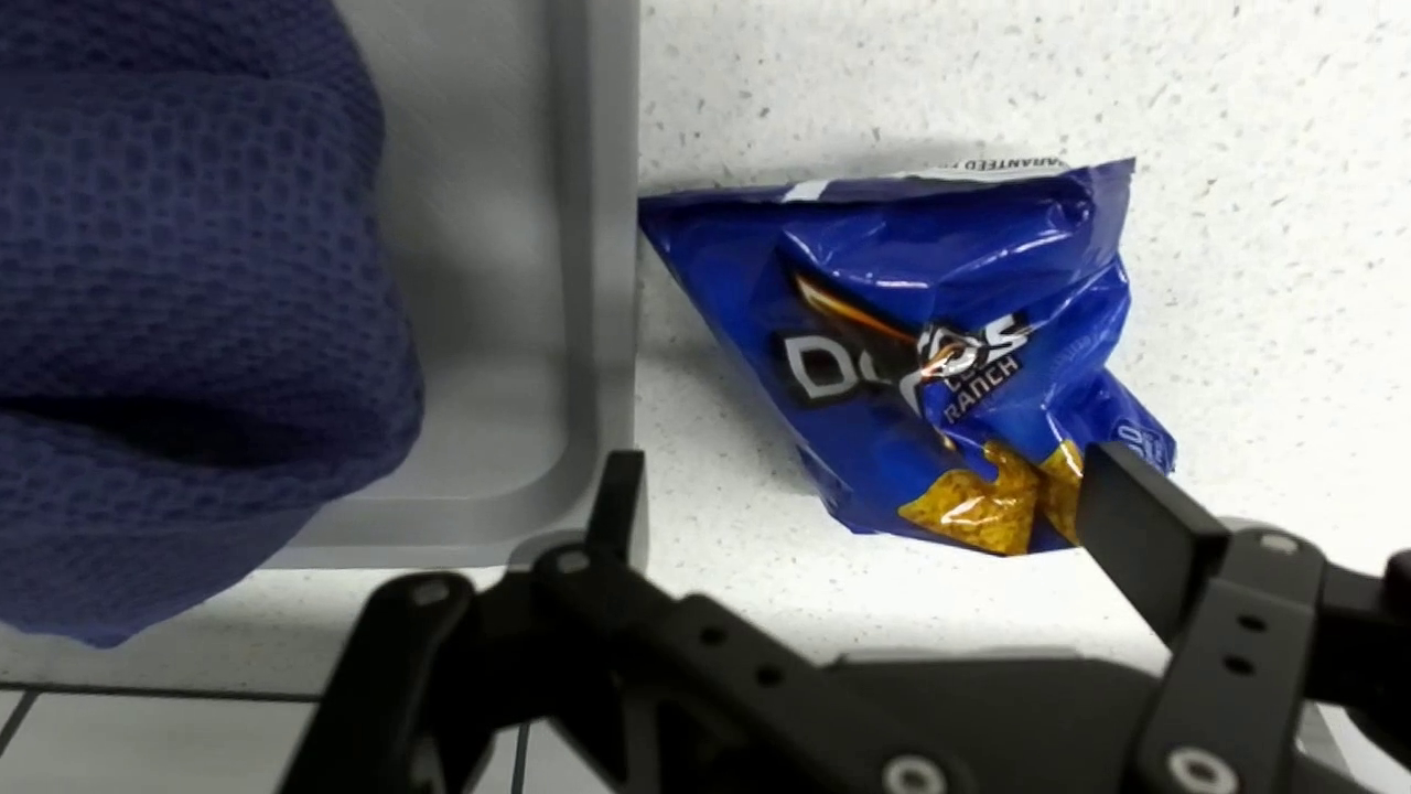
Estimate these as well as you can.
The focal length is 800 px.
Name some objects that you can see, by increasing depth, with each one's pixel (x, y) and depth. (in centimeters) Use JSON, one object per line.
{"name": "dark blue cloth", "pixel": [206, 345], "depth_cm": 15.5}
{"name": "blue Doritos chip bag", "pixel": [934, 347], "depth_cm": 19.5}
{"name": "gray plastic tray", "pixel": [508, 180], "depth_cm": 20.5}

